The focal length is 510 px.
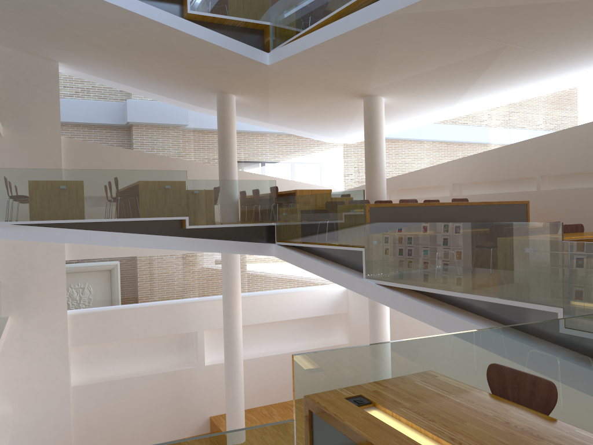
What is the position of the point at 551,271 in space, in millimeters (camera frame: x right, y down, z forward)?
(2324, 446, 4678)

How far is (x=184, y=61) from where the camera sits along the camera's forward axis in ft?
32.4

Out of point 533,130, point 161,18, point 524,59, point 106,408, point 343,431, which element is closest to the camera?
point 343,431

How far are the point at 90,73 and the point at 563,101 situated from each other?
10108 mm

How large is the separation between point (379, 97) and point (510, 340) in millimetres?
8184

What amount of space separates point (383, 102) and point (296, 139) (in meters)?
4.45

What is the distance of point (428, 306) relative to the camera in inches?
235

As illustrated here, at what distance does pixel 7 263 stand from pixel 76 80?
4.47 m

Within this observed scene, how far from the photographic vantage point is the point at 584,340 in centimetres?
319

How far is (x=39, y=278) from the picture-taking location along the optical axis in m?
11.5

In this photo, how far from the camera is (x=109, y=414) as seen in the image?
40.1 feet

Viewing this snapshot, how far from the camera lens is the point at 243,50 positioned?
897cm

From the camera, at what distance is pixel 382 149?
34.5 feet

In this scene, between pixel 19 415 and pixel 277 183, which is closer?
pixel 19 415

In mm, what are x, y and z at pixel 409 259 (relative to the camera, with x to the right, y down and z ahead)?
(1383, 449, 6272)

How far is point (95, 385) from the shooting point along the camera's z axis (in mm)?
12089

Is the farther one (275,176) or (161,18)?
(275,176)

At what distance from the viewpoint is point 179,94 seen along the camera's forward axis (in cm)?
1249

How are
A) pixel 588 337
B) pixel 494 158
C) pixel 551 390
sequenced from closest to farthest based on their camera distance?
pixel 551 390 < pixel 588 337 < pixel 494 158

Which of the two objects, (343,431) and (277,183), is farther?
(277,183)

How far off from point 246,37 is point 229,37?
0.52 metres

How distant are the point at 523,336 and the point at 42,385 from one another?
37.4ft

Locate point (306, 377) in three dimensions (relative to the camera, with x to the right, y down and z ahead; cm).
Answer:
(5, 76, 251)
